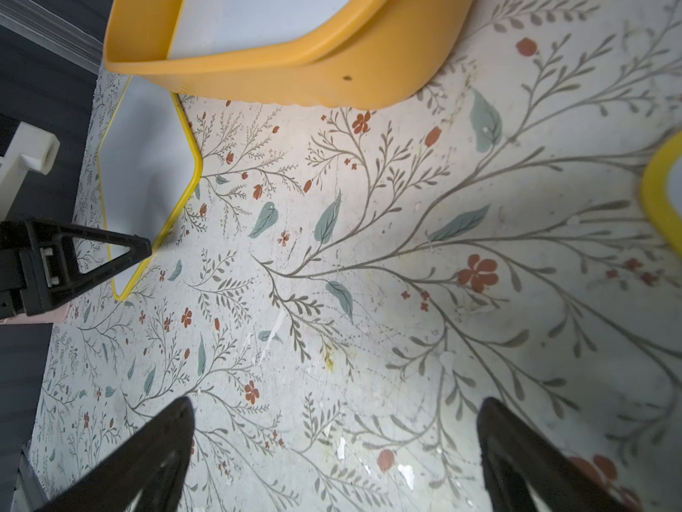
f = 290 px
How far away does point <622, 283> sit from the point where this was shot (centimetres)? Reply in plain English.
Point <622, 283> sits about 10 cm away.

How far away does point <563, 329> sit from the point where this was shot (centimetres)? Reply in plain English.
Point <563, 329> sits about 11 cm away.

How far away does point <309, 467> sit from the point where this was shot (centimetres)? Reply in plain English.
Point <309, 467> sits about 16 cm away.

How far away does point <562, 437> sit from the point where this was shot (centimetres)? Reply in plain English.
Point <562, 437> sits about 11 cm away.

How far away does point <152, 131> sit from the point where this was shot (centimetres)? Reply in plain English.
Point <152, 131> sits about 36 cm away.

